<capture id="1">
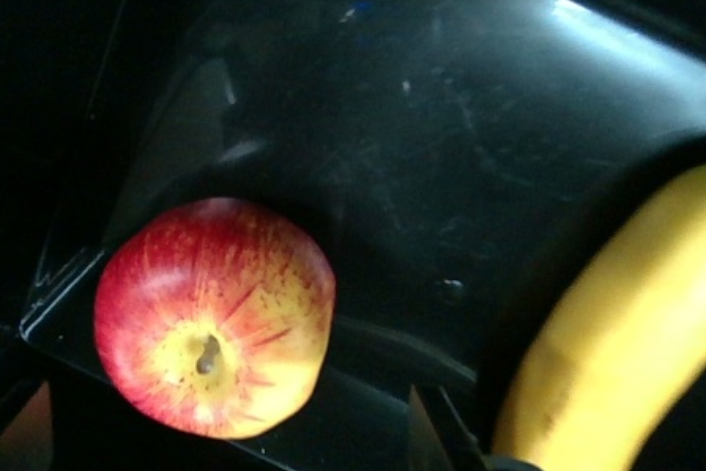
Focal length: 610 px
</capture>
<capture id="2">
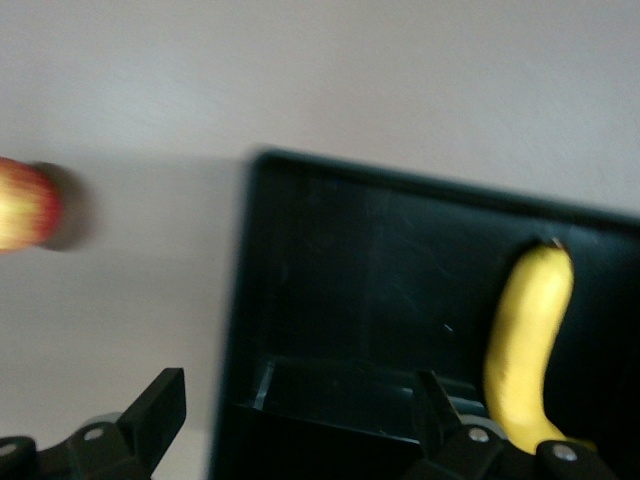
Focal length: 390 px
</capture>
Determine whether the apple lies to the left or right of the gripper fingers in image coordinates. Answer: left
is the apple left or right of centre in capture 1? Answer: left
